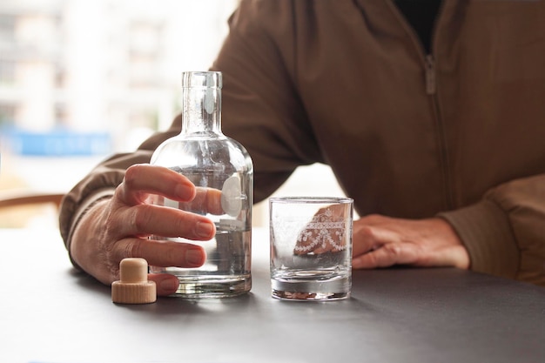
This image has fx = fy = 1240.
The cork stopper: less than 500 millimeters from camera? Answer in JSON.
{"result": false}
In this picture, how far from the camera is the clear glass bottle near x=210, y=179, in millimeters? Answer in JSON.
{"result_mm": 1064}
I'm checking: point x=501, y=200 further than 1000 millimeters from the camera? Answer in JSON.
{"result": true}
